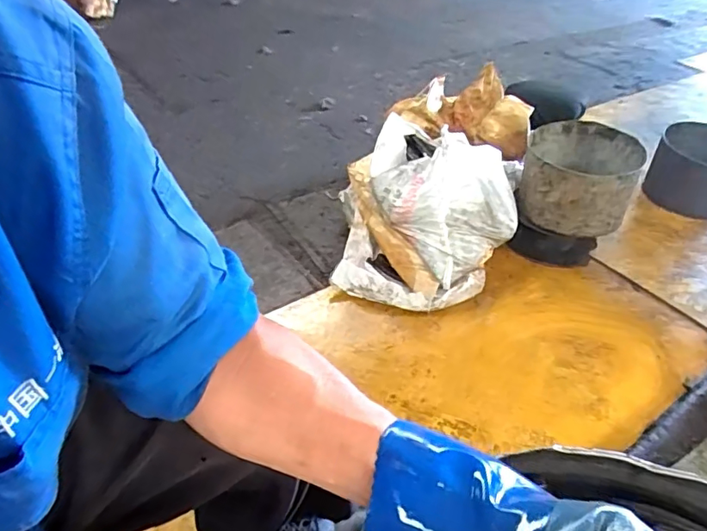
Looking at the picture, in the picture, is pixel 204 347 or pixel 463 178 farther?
pixel 463 178

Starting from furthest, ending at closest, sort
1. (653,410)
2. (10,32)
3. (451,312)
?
(451,312)
(653,410)
(10,32)

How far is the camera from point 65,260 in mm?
271

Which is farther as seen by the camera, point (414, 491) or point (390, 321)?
point (390, 321)

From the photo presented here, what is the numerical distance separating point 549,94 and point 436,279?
740 mm

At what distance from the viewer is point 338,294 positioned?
49.59 inches

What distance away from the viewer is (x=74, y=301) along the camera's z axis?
291mm

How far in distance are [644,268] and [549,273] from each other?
0.250 metres

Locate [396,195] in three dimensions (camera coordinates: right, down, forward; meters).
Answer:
(0.104, -0.171, 1.260)

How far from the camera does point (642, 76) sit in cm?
231.1

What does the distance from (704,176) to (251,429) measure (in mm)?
1569

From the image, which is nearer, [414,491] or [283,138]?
[414,491]

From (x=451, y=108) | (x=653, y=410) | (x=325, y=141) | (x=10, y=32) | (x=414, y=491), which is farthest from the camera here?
(x=325, y=141)

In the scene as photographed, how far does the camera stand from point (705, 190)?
4.887 ft

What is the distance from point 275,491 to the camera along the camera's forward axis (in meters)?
0.477

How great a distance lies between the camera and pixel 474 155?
132.2 cm

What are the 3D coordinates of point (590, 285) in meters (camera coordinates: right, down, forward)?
(0.606, 0.052, 1.330)

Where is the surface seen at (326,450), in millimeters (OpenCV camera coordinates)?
(-19, 128, 361)

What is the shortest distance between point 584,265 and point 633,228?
243 mm

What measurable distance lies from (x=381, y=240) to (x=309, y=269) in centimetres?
19.9

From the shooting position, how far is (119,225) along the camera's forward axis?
0.291 m

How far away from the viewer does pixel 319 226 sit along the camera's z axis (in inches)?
57.59

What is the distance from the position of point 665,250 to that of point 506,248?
1.461 ft
